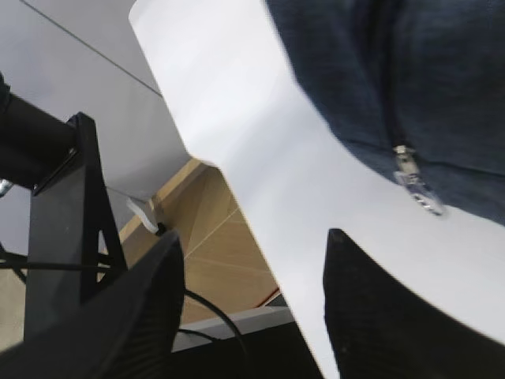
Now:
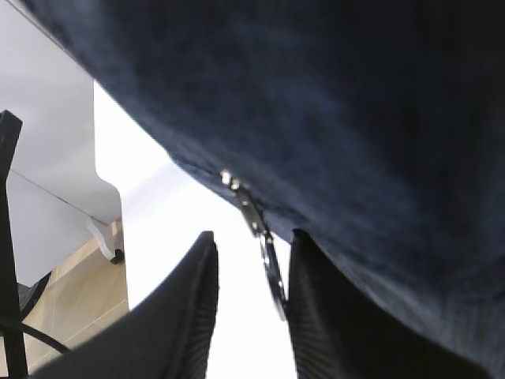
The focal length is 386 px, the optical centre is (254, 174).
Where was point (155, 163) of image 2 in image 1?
[243, 141]
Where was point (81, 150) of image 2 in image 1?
[113, 136]
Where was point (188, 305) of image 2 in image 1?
on the gripper
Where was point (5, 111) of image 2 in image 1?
[79, 112]
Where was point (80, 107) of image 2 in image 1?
[107, 96]
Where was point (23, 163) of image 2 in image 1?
hidden
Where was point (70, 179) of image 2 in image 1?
[107, 165]
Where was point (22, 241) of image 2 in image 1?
hidden
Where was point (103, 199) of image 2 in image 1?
[139, 178]
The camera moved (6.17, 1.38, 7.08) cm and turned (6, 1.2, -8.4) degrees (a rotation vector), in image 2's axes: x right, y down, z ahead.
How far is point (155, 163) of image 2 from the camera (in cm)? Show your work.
Same point in image 1: (243, 141)
Lens distortion: small
Without the rotation = (243, 141) rotated by (-6, -1.2, 8.4) degrees = (237, 180)
Disparity in x = 237 − 155 = 82 px
Pixels from centre = 237 − 254 = -17 px
Depth = (focal length × move right − pixels from centre × move ahead) / disparity = (386 × 6.17 − (-17) × 7.08) / 82 = (2381.62 − (-120.36)) / 82 = 2501.98 / 82 = 30.5 cm
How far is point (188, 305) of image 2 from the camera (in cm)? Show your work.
Same point in image 1: it moves with the camera, so can't triangulate
Estimated depth ≈ 7.9 cm
